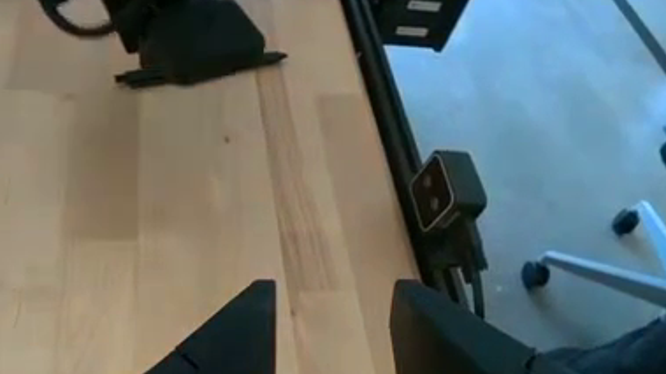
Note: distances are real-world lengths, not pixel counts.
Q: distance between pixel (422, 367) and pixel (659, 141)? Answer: Roughly 2.029 m.
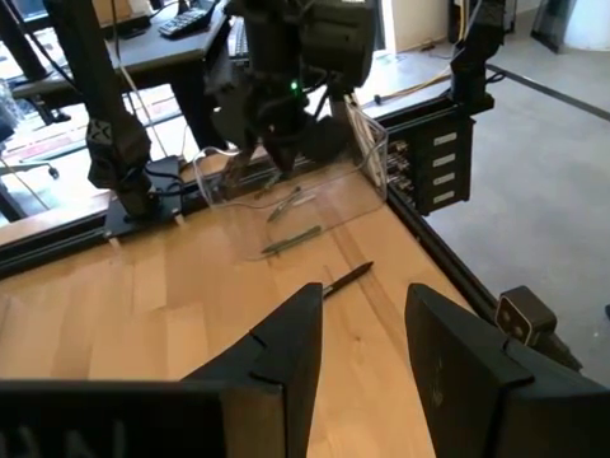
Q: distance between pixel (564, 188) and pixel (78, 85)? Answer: Roughly 1.737 m.
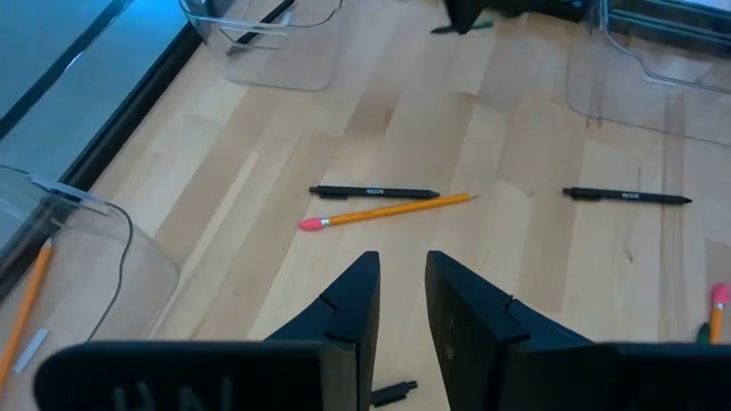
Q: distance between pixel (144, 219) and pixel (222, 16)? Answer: Roughly 0.320 m.
